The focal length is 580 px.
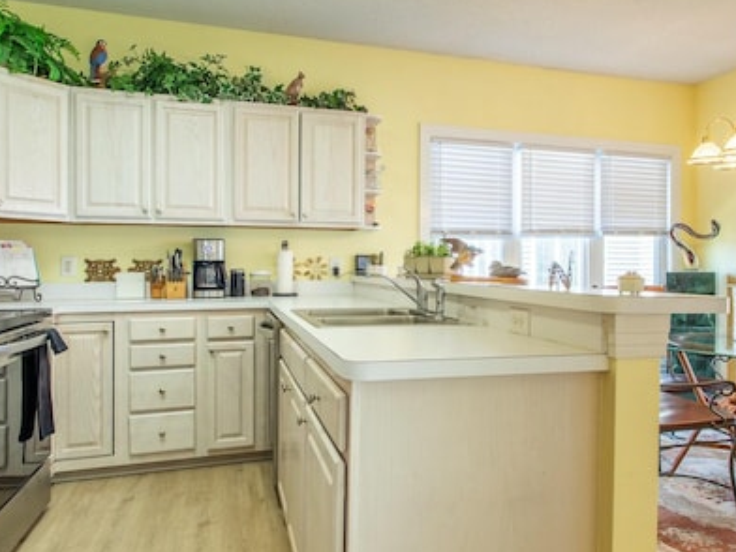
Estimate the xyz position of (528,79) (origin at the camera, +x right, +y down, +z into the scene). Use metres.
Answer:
(1.29, -1.56, 4.52)

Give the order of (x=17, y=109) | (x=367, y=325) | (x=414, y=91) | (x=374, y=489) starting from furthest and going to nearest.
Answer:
1. (x=414, y=91)
2. (x=17, y=109)
3. (x=367, y=325)
4. (x=374, y=489)

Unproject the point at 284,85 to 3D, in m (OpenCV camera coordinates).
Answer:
(-0.56, -1.31, 4.07)

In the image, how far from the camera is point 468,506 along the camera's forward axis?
1.42m

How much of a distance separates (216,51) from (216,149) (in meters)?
0.77

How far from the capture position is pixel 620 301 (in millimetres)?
1371

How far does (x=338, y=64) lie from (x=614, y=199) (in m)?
2.50

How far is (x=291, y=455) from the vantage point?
7.19 ft

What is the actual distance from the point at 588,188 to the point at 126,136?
3.42m

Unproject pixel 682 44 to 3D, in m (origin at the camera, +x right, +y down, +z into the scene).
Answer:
(2.24, -1.65, 3.93)

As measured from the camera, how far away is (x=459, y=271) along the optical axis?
3.14 meters

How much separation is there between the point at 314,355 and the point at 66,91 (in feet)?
8.44

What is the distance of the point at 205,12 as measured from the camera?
147 inches

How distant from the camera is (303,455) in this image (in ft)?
6.17

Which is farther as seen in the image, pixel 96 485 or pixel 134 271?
pixel 134 271

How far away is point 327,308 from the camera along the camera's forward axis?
9.00 feet

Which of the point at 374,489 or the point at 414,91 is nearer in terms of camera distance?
the point at 374,489

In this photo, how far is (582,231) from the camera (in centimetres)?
466

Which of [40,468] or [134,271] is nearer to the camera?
[40,468]

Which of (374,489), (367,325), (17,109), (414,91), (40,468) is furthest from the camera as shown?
(414,91)

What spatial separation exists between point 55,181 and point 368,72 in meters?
2.14

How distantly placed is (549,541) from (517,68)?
3.88m

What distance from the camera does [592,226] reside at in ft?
15.4
